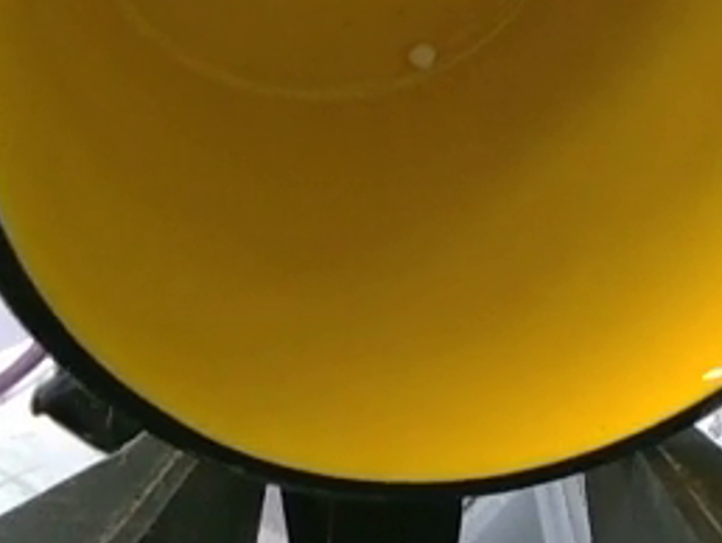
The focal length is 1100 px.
What distance separates the spot at pixel (323,337) from the camera, in inches?
Answer: 4.3 inches
closer one? the spot at pixel (37,384) / the spot at pixel (628,368)
Answer: The spot at pixel (628,368)
Checking: how far is the spot at pixel (348,65) from my camera right now, in inches?
Answer: 5.6 inches
Can you tell if the spot at pixel (591,18) is more than 10 inches away from the camera? Write 1 for yes and 0 for no.
Answer: 0
